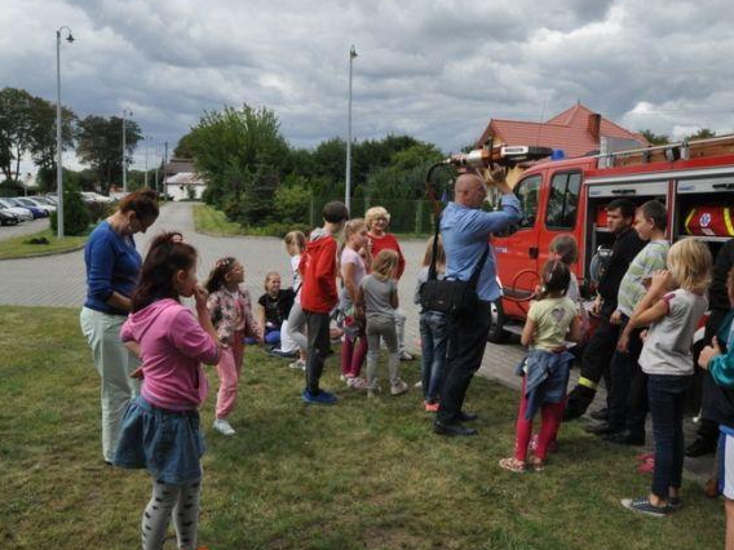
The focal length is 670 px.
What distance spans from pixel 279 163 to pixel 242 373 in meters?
44.3

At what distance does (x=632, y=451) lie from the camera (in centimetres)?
499

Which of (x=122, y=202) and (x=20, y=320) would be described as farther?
(x=20, y=320)

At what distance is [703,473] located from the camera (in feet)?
15.3

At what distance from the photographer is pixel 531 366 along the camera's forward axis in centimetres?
457

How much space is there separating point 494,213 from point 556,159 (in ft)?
14.6

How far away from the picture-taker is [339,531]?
12.1 feet

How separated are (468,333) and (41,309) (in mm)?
8718

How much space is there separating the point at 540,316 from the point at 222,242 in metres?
26.2

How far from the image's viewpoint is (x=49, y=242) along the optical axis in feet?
81.1

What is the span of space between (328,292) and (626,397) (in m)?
2.55

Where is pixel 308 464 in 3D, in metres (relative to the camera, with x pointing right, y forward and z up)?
(-0.41, 4.65, -1.31)

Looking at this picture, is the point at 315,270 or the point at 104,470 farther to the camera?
the point at 315,270

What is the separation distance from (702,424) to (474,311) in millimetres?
1976

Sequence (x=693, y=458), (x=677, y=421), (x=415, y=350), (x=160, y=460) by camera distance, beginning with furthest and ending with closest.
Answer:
(x=415, y=350) → (x=693, y=458) → (x=677, y=421) → (x=160, y=460)

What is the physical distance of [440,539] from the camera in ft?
11.9

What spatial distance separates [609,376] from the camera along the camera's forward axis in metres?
5.64

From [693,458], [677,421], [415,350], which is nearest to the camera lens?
[677,421]

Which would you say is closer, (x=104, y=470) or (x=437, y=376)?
(x=104, y=470)

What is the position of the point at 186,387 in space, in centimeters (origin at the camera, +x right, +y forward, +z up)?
(-82, 310, -52)

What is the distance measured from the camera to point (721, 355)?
2.84m

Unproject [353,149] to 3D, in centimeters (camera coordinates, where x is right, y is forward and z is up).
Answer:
(-132, 6679, 1243)

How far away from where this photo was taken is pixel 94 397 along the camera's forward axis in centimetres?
618
